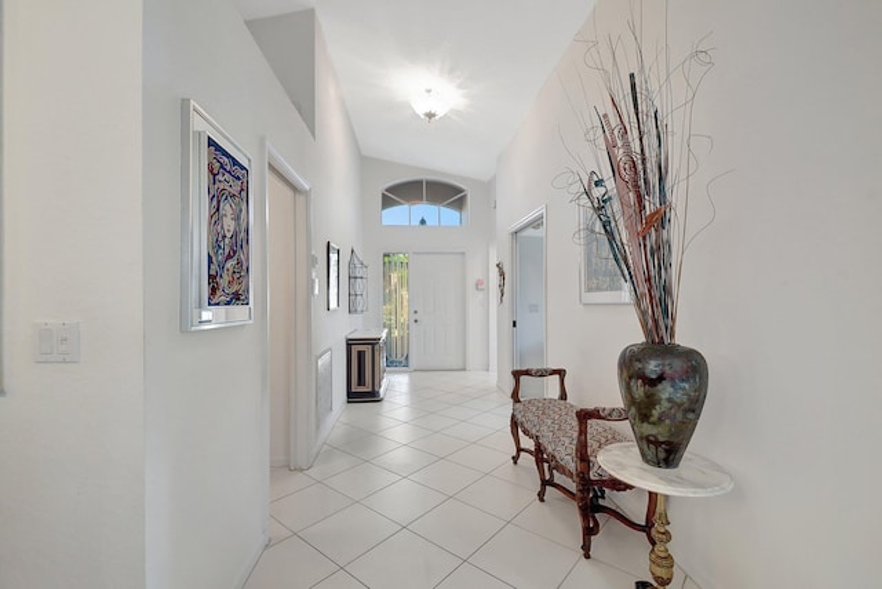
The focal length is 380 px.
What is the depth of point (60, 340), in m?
1.07
